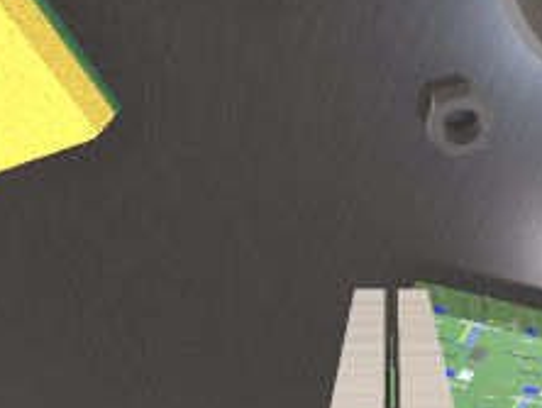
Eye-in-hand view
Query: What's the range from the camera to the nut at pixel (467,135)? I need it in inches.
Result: Roughly 9.1 inches from the viewpoint.
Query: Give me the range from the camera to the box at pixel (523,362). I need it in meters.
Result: The depth is 0.284 meters.
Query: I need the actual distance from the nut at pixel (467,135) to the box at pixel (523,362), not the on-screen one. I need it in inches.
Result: About 5.5 inches apart.
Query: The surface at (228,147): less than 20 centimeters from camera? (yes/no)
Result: No
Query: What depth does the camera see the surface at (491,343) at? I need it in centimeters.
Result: Maybe 27.9 centimeters.
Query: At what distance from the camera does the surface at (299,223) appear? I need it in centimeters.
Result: 28.6 centimeters, roughly.
